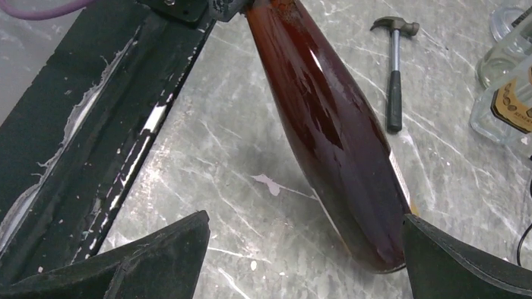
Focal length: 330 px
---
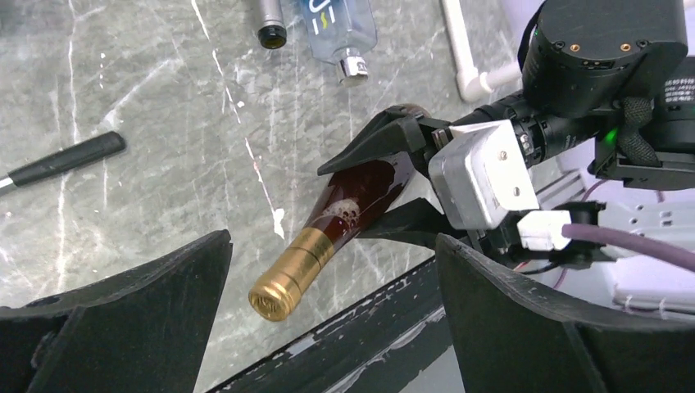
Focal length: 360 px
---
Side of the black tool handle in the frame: left.
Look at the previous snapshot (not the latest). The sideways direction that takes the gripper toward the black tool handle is right.
